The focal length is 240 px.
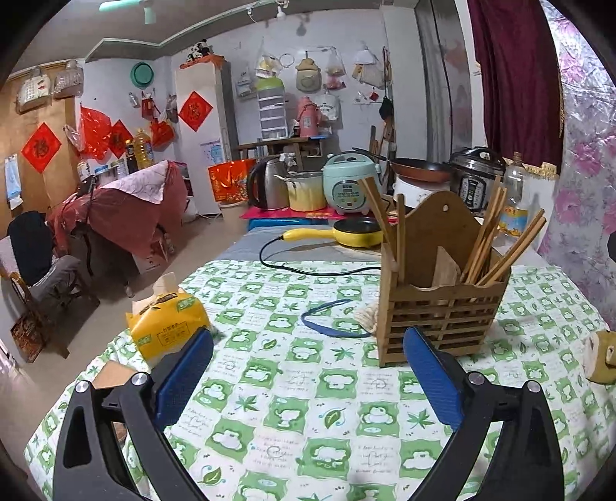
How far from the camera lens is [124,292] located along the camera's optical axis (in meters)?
1.351

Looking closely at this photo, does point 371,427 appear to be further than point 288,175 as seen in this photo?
No

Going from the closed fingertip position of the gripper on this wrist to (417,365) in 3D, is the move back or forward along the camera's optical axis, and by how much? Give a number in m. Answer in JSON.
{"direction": "back", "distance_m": 0.037}

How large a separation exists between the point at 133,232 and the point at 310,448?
158.2cm

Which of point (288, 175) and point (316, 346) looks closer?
point (316, 346)

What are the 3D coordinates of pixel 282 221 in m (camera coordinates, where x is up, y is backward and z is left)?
(0.156, -0.891, 0.101)

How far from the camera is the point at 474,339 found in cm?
23.0

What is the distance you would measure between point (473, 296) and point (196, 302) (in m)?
0.343

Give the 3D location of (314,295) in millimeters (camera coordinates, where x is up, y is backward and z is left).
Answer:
(-57, -413, -9)

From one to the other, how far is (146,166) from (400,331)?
1.831 m

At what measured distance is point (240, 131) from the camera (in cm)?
218.2

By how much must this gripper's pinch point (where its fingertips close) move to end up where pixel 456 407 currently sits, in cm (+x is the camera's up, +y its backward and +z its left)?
(-1.2, 7.5, -4.8)

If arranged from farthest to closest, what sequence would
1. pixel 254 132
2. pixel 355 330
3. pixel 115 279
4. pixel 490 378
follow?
pixel 254 132
pixel 115 279
pixel 355 330
pixel 490 378

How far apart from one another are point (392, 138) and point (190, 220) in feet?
7.513

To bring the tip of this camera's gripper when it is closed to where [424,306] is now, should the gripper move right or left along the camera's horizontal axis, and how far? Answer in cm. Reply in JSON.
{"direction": "right", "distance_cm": 11.8}

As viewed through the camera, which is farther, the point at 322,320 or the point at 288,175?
the point at 288,175

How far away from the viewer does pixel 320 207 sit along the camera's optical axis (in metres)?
0.922

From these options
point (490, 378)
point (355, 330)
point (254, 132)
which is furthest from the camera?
point (254, 132)

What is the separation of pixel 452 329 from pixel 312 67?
2.442 meters

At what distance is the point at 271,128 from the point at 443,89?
5.480 ft

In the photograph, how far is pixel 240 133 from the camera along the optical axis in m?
2.197

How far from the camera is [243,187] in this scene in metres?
1.795

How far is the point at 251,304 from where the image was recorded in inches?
15.64

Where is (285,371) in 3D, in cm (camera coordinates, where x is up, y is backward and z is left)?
(-13.1, -26.4, 2.8)

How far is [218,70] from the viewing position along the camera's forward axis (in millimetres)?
1604

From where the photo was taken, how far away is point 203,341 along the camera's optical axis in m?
0.099

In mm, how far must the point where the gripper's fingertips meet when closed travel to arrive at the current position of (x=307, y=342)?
192
